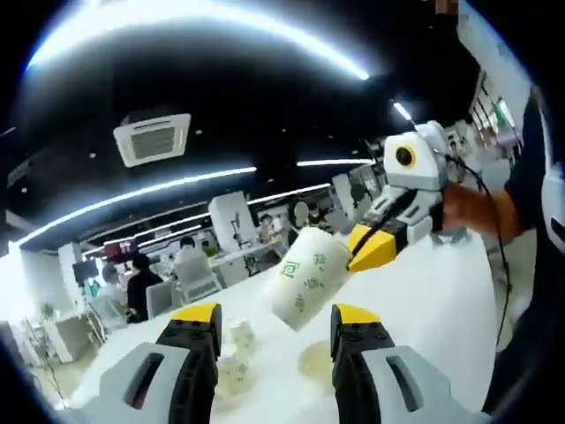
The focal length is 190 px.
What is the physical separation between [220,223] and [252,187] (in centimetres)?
131.3

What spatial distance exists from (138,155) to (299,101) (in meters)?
2.524

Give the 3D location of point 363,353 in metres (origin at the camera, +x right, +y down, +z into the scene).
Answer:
(0.033, 0.051, 0.054)

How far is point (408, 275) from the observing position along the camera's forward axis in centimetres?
41.8

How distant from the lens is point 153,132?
5.630 feet

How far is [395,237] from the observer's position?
0.147 meters

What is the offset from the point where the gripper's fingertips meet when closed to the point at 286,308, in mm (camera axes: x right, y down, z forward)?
(9, 31, 37)

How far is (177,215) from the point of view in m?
5.075

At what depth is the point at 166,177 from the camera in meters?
3.201

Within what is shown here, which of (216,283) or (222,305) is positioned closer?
(222,305)

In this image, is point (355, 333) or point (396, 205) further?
point (396, 205)

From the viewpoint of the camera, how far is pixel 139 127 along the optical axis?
1.524m

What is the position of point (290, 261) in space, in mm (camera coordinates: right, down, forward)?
(10, 37, 175)

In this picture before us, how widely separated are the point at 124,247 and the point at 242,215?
10.307 ft

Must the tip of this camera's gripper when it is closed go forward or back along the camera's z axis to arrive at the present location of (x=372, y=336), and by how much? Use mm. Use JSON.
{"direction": "back", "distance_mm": 59}

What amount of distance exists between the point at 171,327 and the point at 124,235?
6506 millimetres

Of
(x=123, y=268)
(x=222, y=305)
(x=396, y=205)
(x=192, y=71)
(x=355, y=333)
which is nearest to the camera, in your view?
(x=355, y=333)

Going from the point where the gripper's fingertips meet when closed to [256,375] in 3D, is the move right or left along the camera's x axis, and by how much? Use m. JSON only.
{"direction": "left", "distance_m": 0.042}

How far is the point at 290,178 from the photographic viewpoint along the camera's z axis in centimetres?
506.8

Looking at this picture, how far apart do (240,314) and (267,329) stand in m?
0.193

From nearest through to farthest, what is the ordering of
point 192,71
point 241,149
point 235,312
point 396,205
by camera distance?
point 396,205 < point 235,312 < point 192,71 < point 241,149

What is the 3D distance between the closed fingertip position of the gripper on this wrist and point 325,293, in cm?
6.2

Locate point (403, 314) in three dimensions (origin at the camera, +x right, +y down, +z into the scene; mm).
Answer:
(248, 188, 281)

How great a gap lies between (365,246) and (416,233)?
5.5 centimetres

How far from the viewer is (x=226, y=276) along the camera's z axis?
2.785 metres

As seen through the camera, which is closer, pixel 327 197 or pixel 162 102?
pixel 162 102

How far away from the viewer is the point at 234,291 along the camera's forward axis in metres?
0.951
